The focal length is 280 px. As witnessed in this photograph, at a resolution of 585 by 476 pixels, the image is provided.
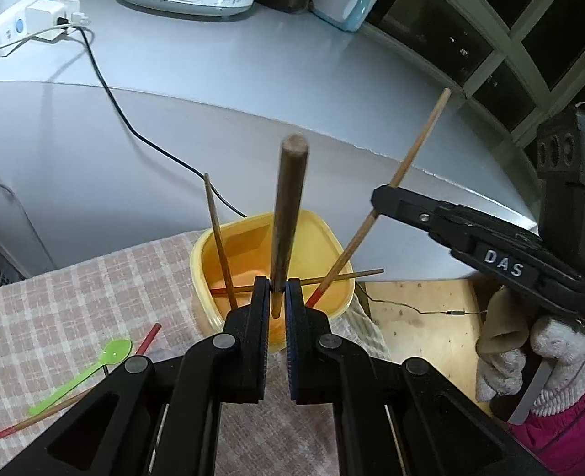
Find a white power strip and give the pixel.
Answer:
(8, 24)

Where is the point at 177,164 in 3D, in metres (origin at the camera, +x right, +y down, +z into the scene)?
(-0.135, -0.085, 0.303)

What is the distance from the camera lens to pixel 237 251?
0.299 m

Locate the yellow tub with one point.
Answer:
(301, 234)

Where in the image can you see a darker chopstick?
(289, 210)

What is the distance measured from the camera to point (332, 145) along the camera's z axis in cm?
30.6

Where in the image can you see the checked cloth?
(22, 315)

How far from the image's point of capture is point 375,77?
48.4 cm

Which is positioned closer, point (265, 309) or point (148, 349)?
point (265, 309)

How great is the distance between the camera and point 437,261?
76.5 cm

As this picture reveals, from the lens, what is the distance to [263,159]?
1.022 ft

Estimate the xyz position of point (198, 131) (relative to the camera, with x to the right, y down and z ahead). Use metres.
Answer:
(-0.096, -0.108, 0.262)

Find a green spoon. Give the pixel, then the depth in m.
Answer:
(84, 375), 0.220 m

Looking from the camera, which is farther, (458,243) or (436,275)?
(436,275)

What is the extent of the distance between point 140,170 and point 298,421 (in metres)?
0.374

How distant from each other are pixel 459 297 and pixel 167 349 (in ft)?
3.546

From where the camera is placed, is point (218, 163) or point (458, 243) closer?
point (458, 243)

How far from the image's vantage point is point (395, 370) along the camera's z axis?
0.243 ft

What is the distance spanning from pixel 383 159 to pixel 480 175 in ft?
1.139

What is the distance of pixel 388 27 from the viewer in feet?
2.591

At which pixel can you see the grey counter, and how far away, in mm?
(319, 77), 363 mm

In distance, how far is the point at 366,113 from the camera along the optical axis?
36.6 centimetres

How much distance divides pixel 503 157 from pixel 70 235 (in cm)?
131.0
